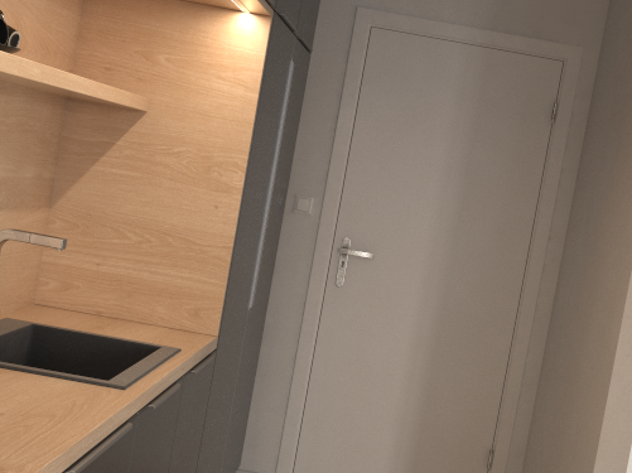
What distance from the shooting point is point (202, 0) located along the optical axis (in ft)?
11.4

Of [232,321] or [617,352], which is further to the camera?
[232,321]

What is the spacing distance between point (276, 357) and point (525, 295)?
3.60 feet

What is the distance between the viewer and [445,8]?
4.70 meters

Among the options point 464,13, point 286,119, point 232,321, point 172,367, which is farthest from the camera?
point 464,13

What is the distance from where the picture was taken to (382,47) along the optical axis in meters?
4.73

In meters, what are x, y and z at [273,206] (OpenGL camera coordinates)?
(-0.16, 0.12, -4.39)

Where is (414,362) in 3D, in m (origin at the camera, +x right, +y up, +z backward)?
(0.42, -0.54, -4.77)

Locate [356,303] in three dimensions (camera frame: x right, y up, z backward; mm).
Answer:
(174, -286, -4789)

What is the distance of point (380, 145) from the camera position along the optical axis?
475 cm

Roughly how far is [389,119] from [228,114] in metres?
1.32

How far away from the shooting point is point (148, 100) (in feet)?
11.7

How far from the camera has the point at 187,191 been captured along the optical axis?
3588 millimetres

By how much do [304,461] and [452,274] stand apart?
103 cm

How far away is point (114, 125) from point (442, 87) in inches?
64.4

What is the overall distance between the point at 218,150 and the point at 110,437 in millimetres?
1375

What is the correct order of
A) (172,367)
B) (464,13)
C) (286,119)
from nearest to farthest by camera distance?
(172,367) → (286,119) → (464,13)

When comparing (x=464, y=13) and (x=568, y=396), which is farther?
(x=464, y=13)

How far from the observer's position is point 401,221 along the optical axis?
4755mm

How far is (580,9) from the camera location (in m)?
4.64

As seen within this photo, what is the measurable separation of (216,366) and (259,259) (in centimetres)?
64

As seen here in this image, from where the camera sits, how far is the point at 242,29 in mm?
3549
